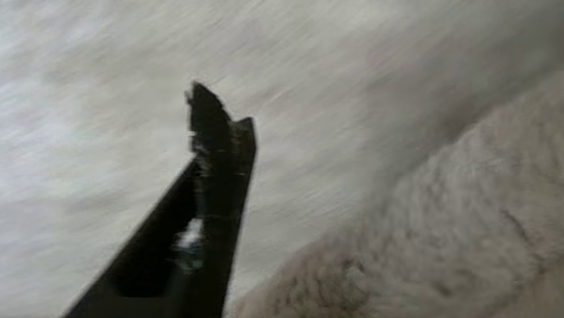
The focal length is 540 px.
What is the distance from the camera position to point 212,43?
265 millimetres

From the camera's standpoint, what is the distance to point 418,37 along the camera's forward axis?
239mm

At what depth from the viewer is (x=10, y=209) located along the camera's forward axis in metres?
0.360

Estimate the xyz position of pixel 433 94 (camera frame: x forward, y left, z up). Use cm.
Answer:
(25.4, -7.4, 3.1)

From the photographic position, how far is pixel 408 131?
268 mm

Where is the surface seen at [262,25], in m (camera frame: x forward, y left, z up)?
(0.254, 0.008, 0.061)

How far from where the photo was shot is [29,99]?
30.8 cm

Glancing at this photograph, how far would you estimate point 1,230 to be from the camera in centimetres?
37.2

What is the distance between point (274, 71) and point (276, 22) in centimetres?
2.5

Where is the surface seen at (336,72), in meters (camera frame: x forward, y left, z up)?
(0.259, -0.027, 0.041)

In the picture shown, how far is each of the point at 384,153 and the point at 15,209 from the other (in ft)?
0.761

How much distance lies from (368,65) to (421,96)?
30 mm

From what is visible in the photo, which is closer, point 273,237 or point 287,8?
point 287,8

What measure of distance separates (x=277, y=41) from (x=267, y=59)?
0.44 inches

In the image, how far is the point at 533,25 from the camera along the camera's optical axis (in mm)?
222

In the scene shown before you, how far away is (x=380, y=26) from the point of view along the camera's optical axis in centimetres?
24.1

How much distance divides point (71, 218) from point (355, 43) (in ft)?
0.692

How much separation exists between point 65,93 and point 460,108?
0.666ft

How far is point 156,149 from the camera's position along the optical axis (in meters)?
0.308
